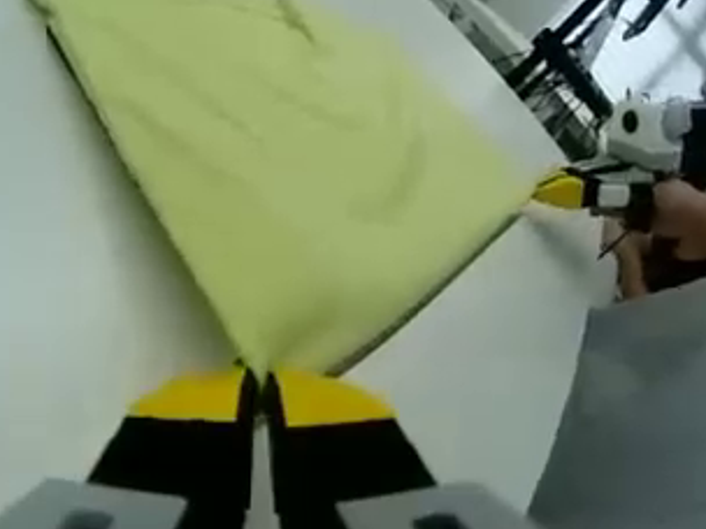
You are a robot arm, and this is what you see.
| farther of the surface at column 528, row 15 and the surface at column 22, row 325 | the surface at column 528, row 15 |
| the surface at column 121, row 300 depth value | 13.1 centimeters |
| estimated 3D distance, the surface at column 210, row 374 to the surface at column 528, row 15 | 499.6 centimeters |
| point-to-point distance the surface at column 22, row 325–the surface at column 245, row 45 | 20.0 centimeters |
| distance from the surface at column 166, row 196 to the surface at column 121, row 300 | 3.9 centimeters |
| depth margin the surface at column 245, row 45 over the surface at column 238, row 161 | 6.0 centimeters |
